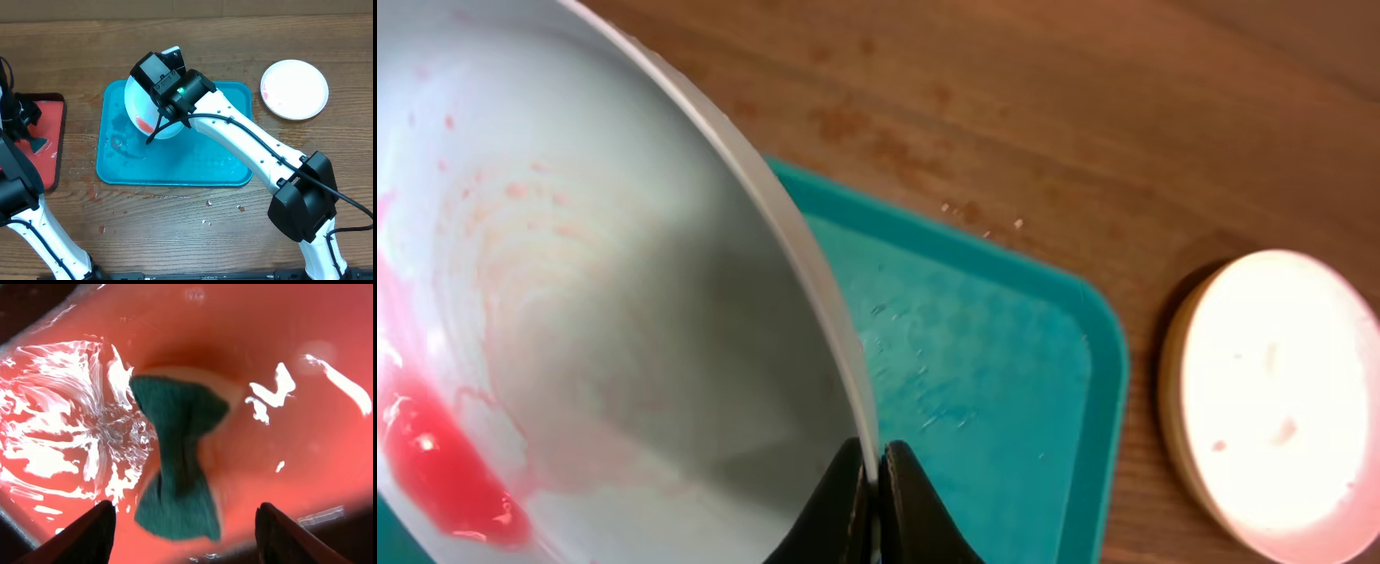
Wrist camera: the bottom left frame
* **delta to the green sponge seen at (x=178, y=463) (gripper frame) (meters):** left 0.003, up 0.000, forward 0.033
